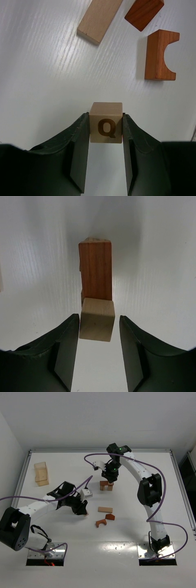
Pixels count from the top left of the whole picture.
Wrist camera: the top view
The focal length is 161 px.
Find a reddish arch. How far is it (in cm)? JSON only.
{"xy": [159, 55], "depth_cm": 19.2}
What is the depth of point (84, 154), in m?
0.12
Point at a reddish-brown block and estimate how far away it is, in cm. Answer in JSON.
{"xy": [144, 12], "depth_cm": 19.7}
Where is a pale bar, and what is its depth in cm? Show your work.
Pixel: (100, 18)
Endpoints: (86, 10), (110, 23)
Size in pixels = √((110 − 86)² + (23 − 10)²) = 27 px
Actual size ≈ 3.0 cm
Depth = focal length × actual size ÷ size in pixels = 161 × 3.0 ÷ 27 = 17.9 cm
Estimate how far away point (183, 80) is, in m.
0.24
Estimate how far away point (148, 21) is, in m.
0.20
